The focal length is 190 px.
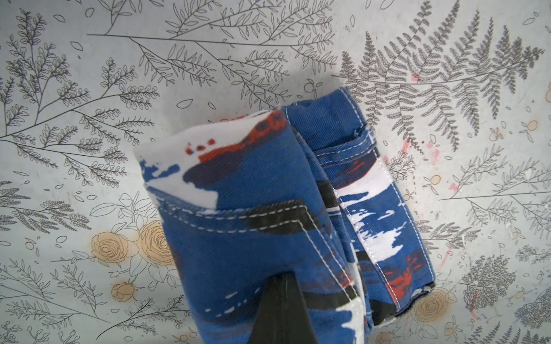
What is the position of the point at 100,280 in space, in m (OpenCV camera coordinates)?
(-0.147, 0.082, 0.159)

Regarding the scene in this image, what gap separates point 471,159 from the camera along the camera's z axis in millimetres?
163

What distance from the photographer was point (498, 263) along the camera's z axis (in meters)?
0.194

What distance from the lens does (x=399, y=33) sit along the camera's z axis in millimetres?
134

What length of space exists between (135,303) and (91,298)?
34mm

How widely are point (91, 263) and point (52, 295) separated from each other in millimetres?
44

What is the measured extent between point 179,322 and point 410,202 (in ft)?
0.754

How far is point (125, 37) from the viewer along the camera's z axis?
4.73 inches

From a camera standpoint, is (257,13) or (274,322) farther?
(257,13)

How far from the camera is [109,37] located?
0.119 m

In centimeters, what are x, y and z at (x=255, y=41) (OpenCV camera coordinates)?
(-1.5, -8.1, 12.7)

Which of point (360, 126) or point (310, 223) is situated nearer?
point (310, 223)

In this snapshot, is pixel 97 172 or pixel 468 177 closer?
pixel 97 172

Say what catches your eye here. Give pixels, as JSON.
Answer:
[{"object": "long pants", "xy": [253, 238]}]

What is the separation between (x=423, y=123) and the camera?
151 mm

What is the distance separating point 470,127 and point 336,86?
0.117 metres

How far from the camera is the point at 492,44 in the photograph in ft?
0.463

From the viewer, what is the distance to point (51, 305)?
0.160m
